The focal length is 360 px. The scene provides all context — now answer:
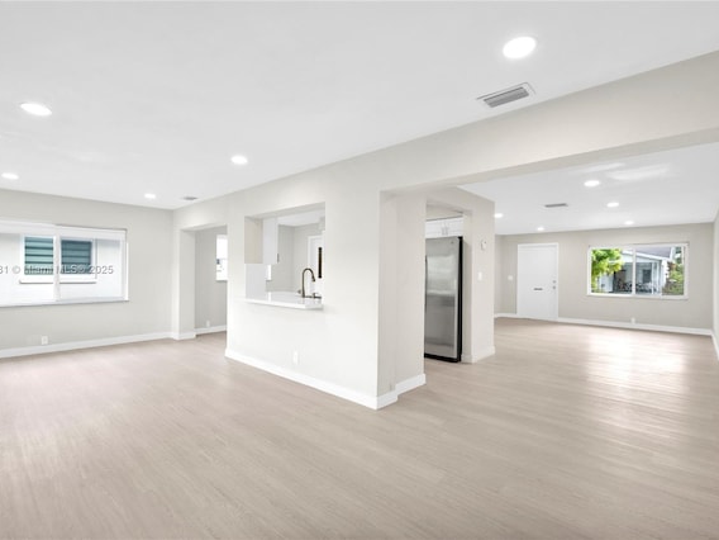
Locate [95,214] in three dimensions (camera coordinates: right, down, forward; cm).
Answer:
(-463, -96, 627)

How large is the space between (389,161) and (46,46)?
255cm

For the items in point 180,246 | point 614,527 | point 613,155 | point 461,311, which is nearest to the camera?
point 614,527

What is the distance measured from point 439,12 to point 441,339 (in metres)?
4.62

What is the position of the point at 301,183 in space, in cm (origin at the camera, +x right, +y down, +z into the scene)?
(-71, -107, 445)

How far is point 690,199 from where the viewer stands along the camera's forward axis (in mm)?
5726

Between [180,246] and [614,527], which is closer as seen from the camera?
[614,527]

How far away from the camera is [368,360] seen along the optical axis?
144 inches

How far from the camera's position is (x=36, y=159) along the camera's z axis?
396 cm

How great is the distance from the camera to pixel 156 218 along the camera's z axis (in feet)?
22.9

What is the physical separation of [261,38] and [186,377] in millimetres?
4117

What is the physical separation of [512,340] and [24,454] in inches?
287

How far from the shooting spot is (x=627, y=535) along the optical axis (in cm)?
190

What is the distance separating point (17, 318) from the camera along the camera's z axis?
18.0 feet

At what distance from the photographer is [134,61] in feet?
6.89

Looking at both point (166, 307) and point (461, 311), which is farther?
point (166, 307)

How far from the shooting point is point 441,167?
10.2 ft

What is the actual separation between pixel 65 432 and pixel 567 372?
5712 mm

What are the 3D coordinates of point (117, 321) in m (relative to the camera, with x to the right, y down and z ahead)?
(-4.44, 0.94, 6.55)

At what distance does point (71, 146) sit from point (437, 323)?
16.6 ft

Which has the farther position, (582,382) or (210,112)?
(582,382)

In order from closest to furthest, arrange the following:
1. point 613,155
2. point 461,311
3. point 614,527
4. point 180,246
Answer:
point 614,527 → point 613,155 → point 461,311 → point 180,246

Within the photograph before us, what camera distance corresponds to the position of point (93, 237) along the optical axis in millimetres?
6355
